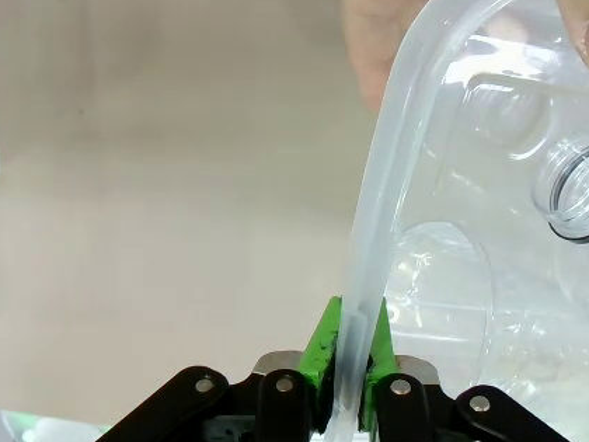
Seen from the camera, the surface at x=184, y=164 lies at a depth of 33.4 centimeters.
Along the camera's viewing axis, the surface at x=240, y=253 is 37.2 centimeters out.
The distance from the camera to the surface at x=145, y=348 minus the distance to the surface at x=107, y=100 comes out to 11.3 centimeters.
Relative to the camera, the surface at x=17, y=406 sits at a depth of 47.0 centimeters.
